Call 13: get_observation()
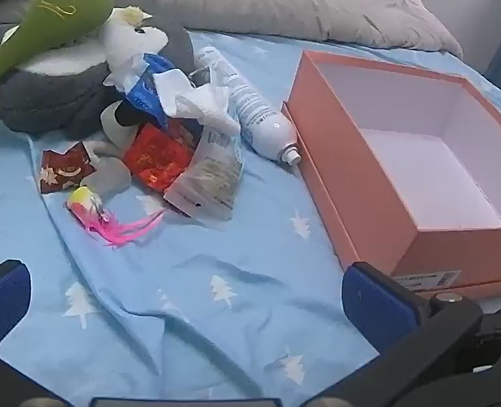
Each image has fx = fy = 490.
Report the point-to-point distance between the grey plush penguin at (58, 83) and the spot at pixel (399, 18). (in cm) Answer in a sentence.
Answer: I get 90.0cm.
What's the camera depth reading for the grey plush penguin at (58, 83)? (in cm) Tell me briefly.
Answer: Approximately 50.4cm.
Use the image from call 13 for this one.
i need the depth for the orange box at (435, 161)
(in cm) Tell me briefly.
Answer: Somewhere near 73.3cm.
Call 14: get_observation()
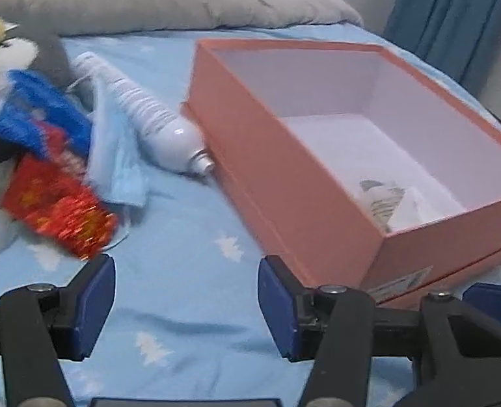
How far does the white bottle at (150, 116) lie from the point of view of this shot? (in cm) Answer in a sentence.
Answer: It's about 51.5cm away.
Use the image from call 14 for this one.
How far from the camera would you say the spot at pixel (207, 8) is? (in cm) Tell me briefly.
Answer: 80.0cm from the camera.
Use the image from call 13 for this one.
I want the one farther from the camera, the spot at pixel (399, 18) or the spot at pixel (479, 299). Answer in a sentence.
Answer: The spot at pixel (399, 18) is further away.
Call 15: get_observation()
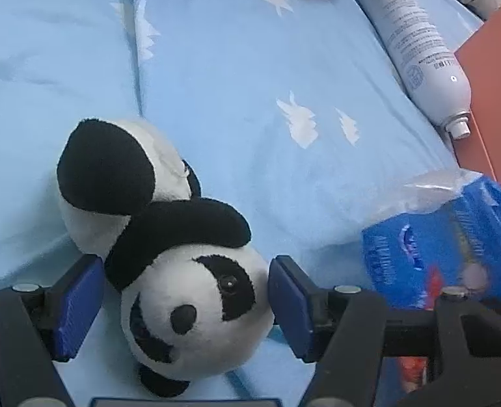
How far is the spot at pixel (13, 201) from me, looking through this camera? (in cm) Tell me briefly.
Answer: About 17.6cm.
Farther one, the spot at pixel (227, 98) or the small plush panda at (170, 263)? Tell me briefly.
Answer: Probably the spot at pixel (227, 98).
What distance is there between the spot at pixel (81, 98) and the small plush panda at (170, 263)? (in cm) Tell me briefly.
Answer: Approximately 11.9cm.
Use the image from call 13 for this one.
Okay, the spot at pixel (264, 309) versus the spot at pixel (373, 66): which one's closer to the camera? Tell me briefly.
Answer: The spot at pixel (264, 309).
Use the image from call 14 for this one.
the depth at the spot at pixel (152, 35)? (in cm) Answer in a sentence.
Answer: The camera is 76.8cm from the spot at pixel (152, 35).
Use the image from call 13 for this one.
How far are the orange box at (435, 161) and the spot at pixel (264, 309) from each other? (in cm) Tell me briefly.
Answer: approx 43.0cm
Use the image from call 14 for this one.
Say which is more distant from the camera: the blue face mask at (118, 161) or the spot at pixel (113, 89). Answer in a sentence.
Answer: My answer is the spot at pixel (113, 89).
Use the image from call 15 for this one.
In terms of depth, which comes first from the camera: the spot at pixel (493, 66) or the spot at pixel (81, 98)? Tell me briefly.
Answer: The spot at pixel (81, 98), by the look of it.
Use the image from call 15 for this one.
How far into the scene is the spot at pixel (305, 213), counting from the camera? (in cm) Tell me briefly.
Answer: Depth: 27.1cm.
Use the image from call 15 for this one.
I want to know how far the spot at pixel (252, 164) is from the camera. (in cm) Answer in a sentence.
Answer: I'd estimate 26.7cm.
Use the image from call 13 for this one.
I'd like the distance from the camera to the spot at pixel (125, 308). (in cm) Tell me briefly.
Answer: Around 39.8cm.
